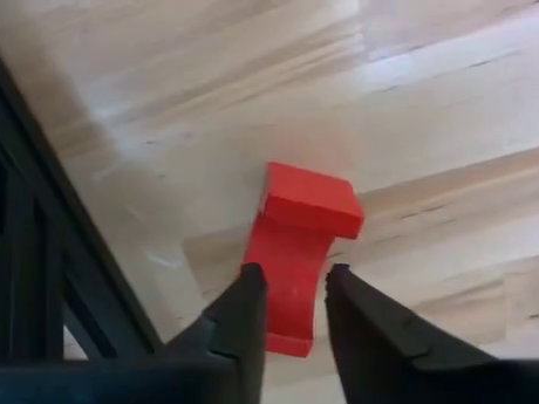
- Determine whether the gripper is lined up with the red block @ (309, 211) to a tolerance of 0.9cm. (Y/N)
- N
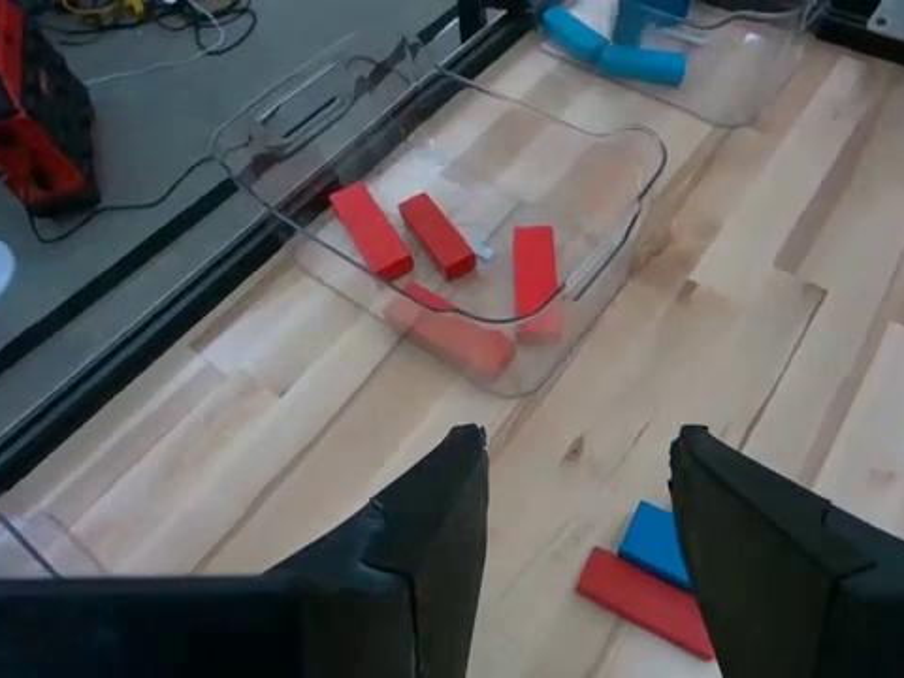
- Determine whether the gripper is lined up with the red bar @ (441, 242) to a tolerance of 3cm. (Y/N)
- N
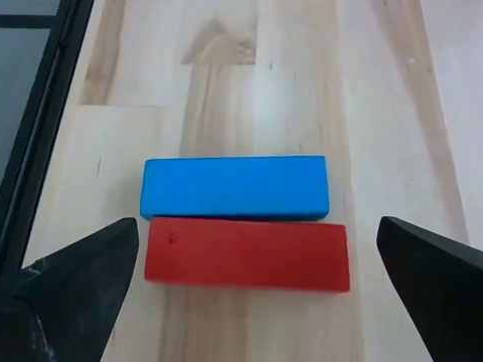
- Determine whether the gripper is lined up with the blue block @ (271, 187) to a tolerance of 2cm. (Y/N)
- Y
